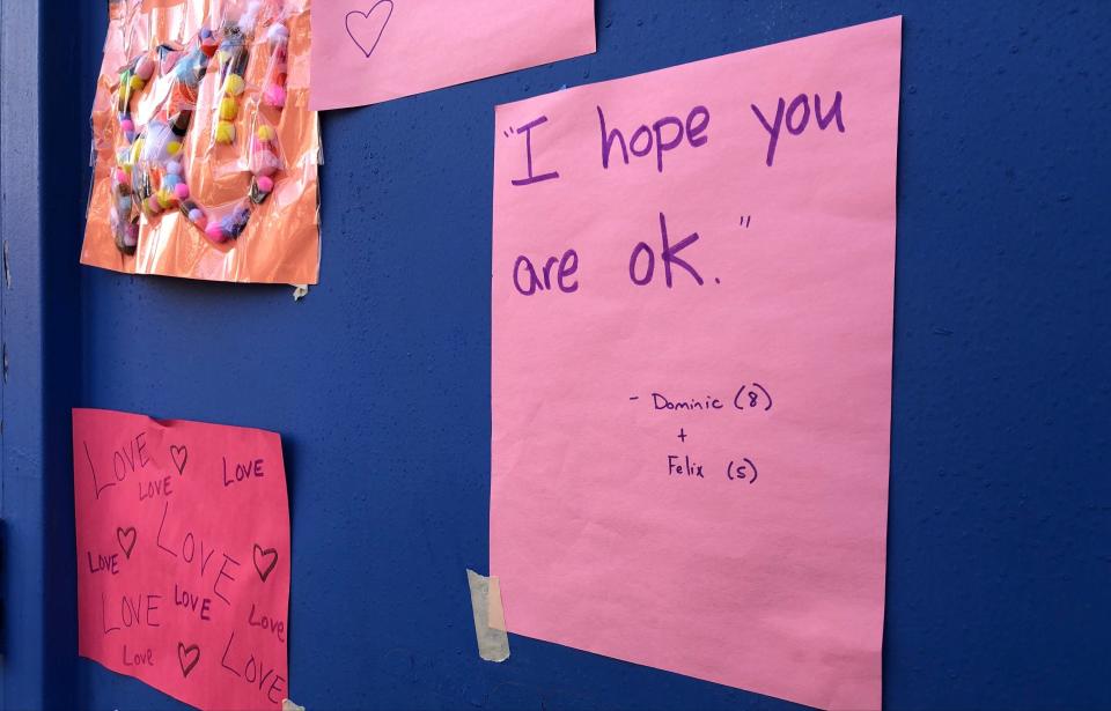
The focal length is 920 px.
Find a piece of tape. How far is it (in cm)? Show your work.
Pixel: (487, 615)
Endpoints: (472, 570), (497, 660)
Size in the image = √((497 - 472)² + (660 - 570)²) = 93 px
Actual size ≈ 5.2 cm
Depth = focal length · actual size / size in the image = 920 · 5.2 / 93 = 51.4 cm
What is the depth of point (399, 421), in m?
0.550
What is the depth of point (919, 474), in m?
0.402
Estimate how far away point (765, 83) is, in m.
0.427
